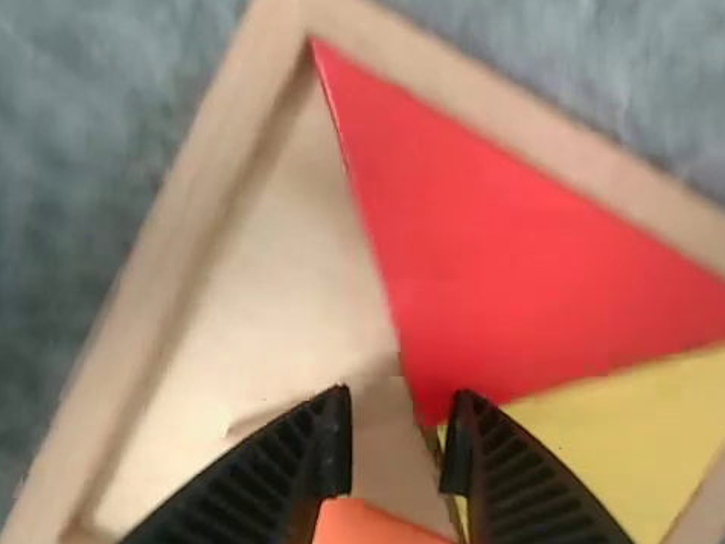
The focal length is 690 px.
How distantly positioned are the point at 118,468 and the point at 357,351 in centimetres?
5.1

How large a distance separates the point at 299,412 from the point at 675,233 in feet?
0.235

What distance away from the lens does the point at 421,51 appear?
0.385 ft

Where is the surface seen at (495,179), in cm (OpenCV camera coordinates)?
(2.3, -1.6, 12.1)

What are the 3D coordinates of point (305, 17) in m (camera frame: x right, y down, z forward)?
(-0.009, -0.042, 0.117)

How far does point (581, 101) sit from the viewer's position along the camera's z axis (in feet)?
0.402

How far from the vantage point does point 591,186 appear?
4.70 inches

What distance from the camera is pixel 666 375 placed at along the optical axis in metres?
0.124

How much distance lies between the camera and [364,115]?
0.120m

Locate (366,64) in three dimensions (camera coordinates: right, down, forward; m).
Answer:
(0.001, -0.035, 0.118)

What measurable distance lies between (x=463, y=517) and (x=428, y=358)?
0.031 m

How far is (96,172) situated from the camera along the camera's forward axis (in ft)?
0.410

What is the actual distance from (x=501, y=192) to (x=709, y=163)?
0.038 meters

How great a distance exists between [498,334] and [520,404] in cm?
1.4

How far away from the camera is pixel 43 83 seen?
0.123 m

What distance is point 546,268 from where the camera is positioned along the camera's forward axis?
123mm

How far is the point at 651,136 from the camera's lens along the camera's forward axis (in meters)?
0.123

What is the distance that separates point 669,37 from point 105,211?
10.4cm
